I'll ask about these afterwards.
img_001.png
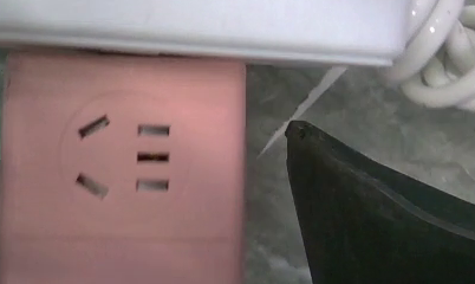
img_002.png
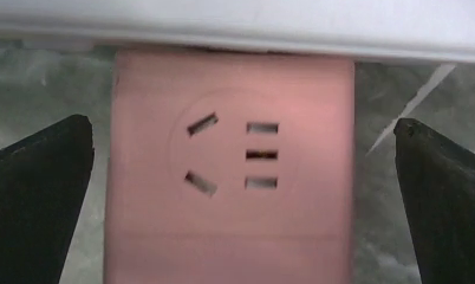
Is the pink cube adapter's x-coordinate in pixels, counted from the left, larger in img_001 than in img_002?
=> No
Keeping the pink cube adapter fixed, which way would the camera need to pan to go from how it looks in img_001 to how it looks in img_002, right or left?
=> Left
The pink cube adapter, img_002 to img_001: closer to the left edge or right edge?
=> Left edge
